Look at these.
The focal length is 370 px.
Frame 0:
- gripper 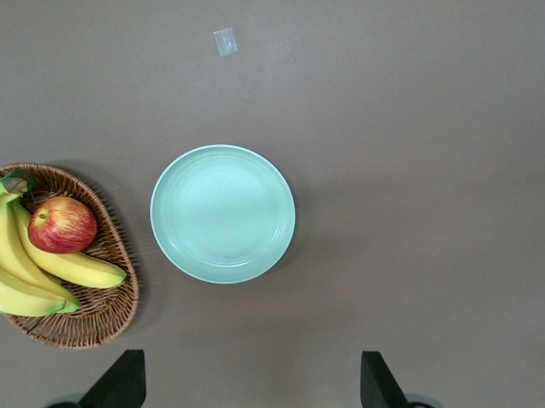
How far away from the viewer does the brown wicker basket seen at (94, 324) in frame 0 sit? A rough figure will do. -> About 54 cm
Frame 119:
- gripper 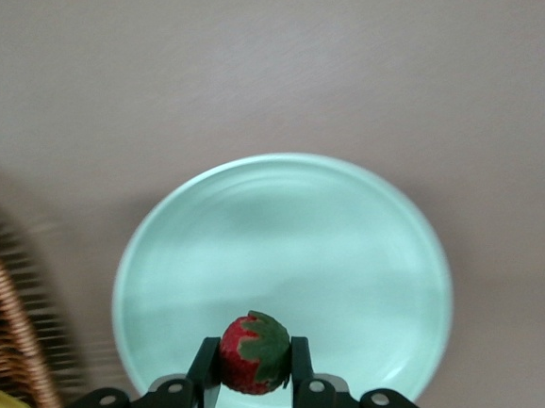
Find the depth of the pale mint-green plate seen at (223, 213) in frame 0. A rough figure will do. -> About 52 cm
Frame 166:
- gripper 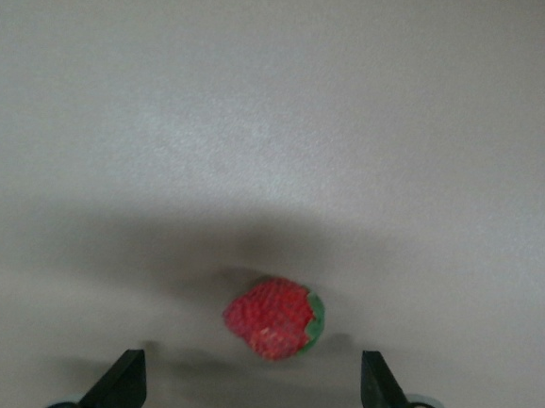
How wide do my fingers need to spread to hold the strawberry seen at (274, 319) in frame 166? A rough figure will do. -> About 3 cm
